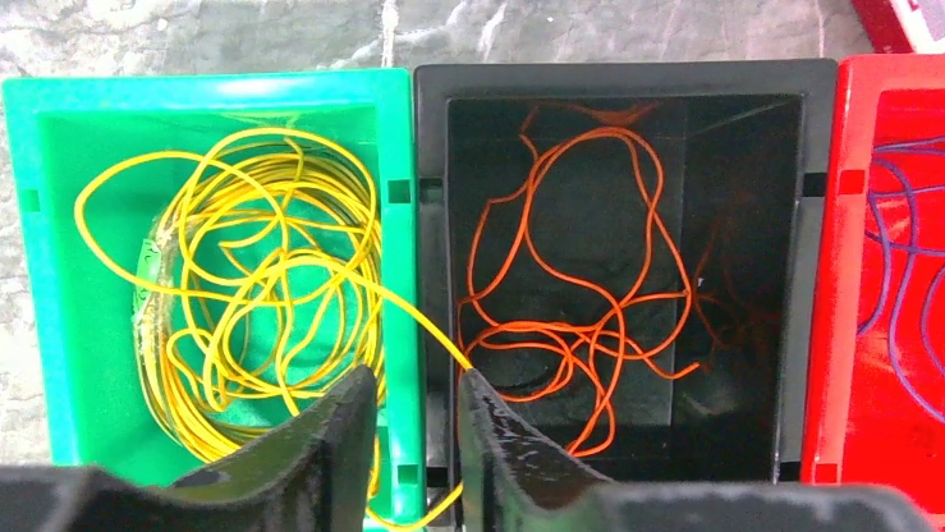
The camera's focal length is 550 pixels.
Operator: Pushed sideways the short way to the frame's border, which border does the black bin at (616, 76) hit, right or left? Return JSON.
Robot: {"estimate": "right"}
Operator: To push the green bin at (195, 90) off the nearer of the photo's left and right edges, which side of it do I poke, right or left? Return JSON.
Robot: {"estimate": "right"}
